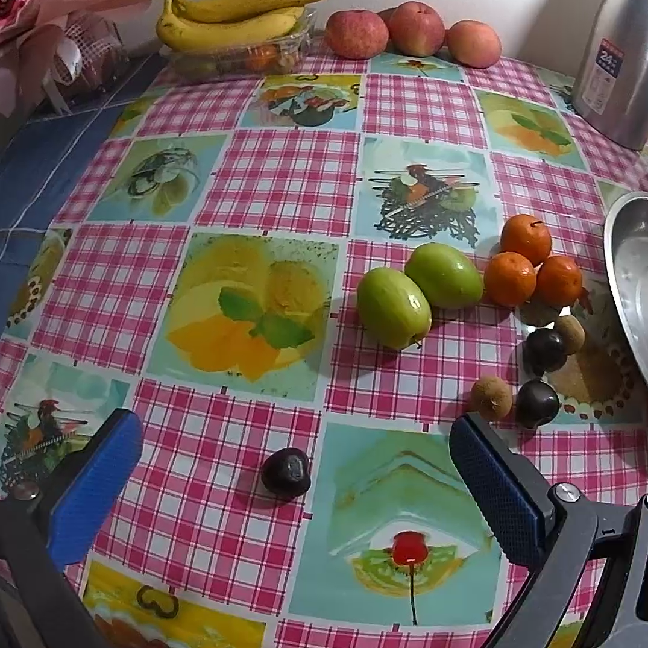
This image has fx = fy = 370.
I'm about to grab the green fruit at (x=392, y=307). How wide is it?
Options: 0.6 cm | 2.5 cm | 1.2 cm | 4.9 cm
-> 4.9 cm
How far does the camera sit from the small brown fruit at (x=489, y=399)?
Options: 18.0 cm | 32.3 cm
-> 18.0 cm
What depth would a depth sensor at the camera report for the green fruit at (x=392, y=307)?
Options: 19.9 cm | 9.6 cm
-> 19.9 cm
